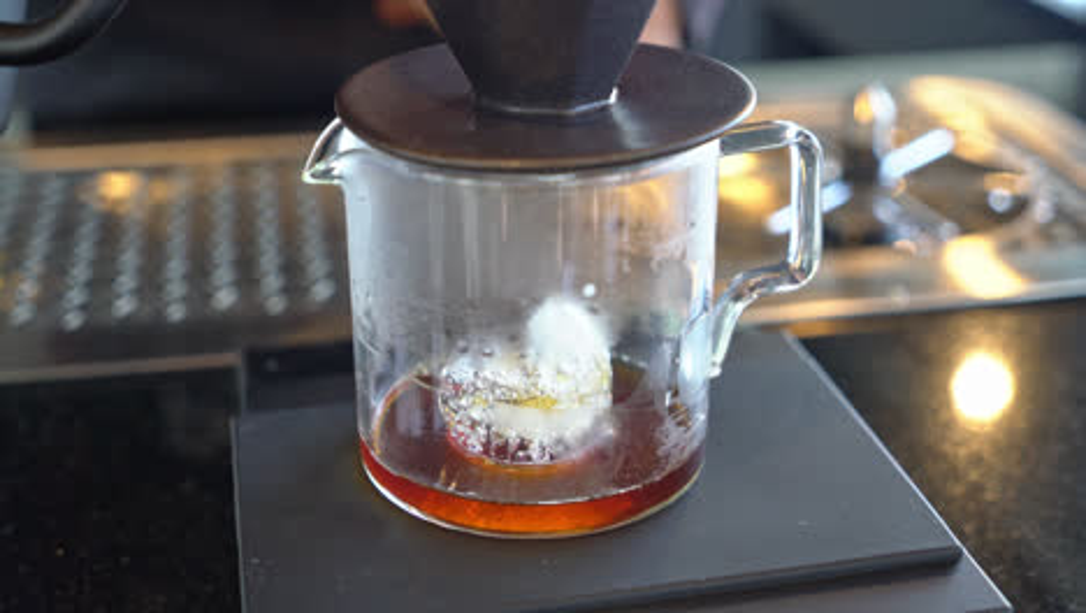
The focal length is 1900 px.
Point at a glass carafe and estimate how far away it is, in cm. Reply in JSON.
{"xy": [544, 326], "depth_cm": 49.7}
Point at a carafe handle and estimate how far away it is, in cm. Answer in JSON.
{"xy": [797, 235], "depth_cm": 50.5}
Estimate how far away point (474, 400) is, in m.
0.494
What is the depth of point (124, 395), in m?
0.618
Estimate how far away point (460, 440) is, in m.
0.503
